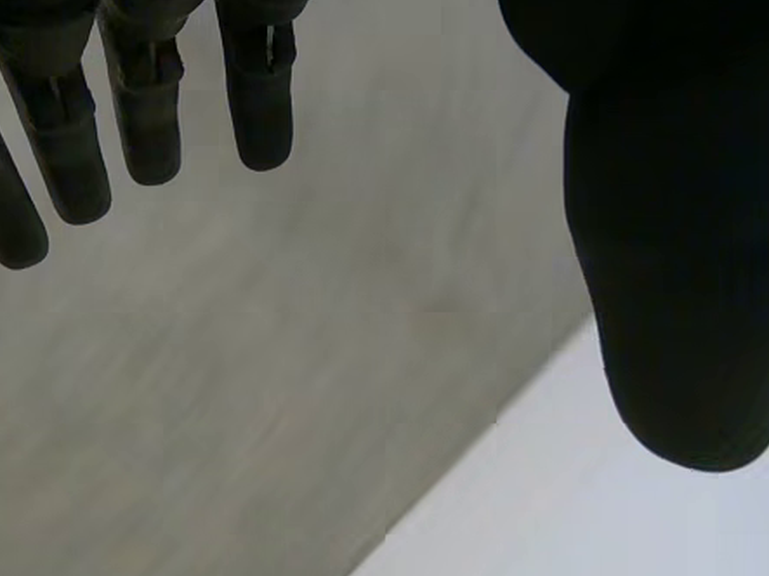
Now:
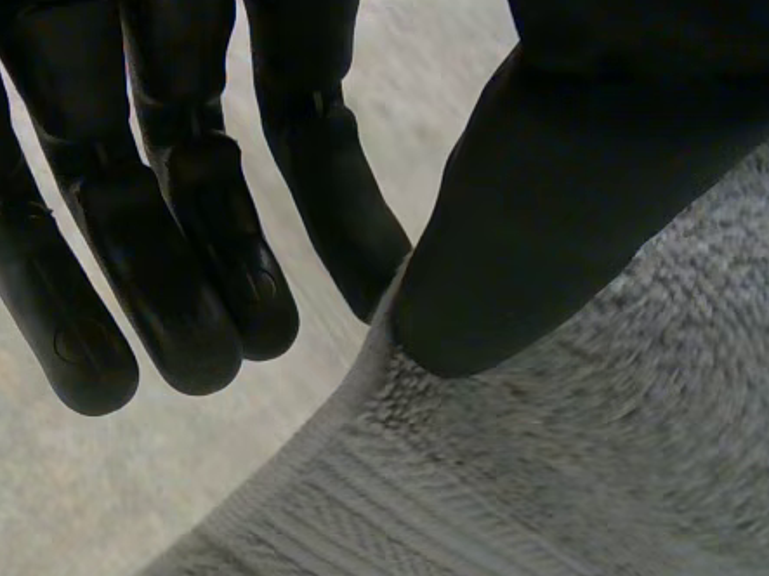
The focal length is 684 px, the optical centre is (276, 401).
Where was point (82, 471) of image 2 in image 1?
[0, 398]
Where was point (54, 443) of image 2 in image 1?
out of view
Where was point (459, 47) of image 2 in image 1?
out of view
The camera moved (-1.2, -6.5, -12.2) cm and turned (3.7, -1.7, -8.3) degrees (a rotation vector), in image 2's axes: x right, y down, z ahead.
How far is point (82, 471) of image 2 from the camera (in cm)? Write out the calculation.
Match in image 1: (0, 398)
Lens distortion: small
With the camera's turn undone = (0, 398) rotated by (-3.7, 1.7, 8.3) degrees = (23, 404)
Disparity in y = 404 - 471 = -67 px
Pixels from centre = 404 - 401 = 3 px
Depth = (focal length × move down - pixels from centre × move ahead) / disparity = (684 × (-6.5) - 3 × (-12.2)) / (-67) = (-4446 - (-36.6)) / (-67) = -4409.4 / (-67) = 65.8 cm
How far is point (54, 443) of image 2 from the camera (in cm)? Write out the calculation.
Match in image 1: out of view, so can't triangulate
Depth by eye ≈ 66.5 cm
